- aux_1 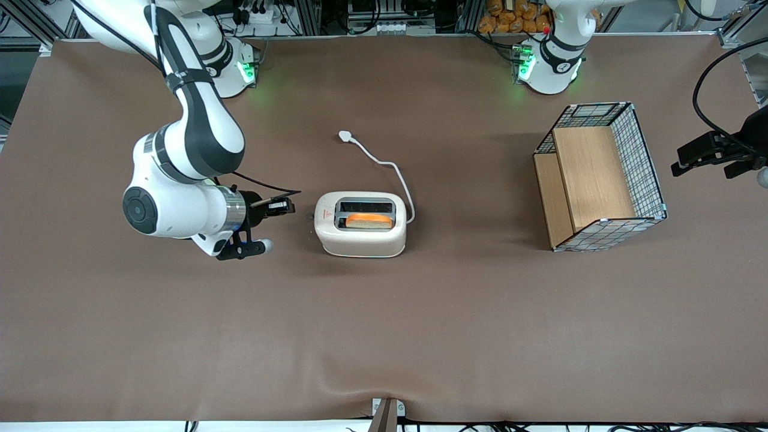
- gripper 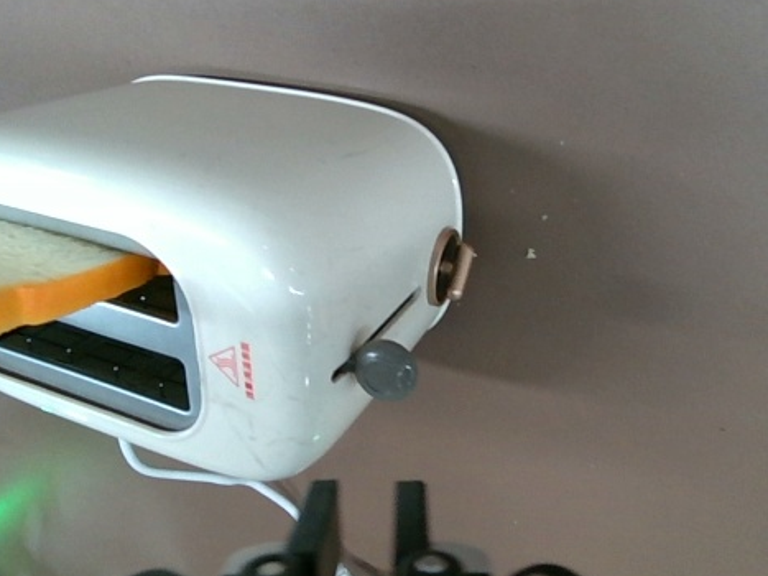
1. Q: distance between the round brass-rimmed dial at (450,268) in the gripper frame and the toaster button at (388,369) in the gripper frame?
Just about 9.9cm.
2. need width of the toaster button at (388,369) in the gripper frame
Maybe 2.3cm.
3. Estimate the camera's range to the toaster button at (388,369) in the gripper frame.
Maybe 22.6cm.
